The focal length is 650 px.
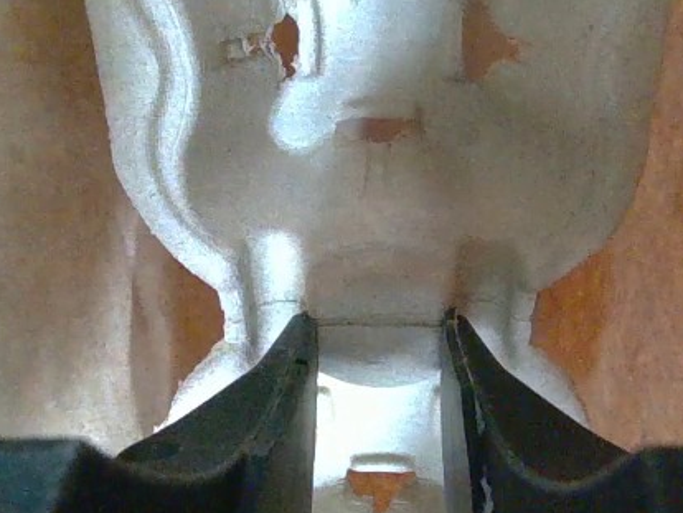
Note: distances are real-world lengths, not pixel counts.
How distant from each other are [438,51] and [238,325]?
0.232ft

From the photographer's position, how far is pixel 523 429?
81mm

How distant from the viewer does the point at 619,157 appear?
0.407 feet

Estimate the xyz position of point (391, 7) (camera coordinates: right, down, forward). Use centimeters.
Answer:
(1.0, -4.9, 12.7)

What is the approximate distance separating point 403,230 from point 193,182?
0.150 ft

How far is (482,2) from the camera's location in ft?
0.41

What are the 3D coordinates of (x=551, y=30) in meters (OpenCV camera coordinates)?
(0.041, -0.044, 0.121)

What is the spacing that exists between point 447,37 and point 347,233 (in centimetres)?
4.6

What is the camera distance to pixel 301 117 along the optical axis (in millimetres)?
140

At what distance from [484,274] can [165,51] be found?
0.260 ft

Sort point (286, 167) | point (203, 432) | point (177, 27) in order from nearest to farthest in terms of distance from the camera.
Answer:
point (203, 432)
point (177, 27)
point (286, 167)

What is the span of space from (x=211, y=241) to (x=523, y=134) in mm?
69

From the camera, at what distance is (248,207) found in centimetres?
13.8

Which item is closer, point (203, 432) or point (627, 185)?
point (203, 432)

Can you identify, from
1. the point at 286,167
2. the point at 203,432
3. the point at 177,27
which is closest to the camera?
the point at 203,432

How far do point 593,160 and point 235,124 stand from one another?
2.87 inches

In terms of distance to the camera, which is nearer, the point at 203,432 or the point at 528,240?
the point at 203,432

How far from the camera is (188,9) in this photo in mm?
121

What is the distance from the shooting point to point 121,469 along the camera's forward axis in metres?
0.03

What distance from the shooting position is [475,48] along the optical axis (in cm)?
13.1

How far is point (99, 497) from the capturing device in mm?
33

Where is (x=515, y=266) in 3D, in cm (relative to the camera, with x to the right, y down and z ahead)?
(3.8, 0.2, 13.9)

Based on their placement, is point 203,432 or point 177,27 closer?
point 203,432
